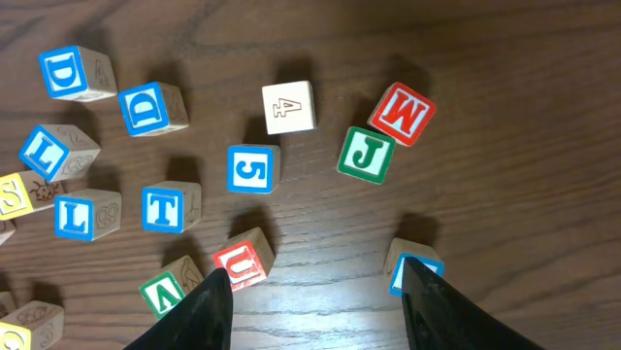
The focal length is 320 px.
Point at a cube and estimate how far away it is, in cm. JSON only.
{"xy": [76, 68], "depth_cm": 20.8}
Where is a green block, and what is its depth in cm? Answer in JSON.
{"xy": [367, 152], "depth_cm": 19.7}
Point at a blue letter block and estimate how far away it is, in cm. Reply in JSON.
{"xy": [253, 174], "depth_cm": 20.5}
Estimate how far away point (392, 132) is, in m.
0.194
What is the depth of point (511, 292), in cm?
23.1
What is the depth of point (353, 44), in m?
0.218
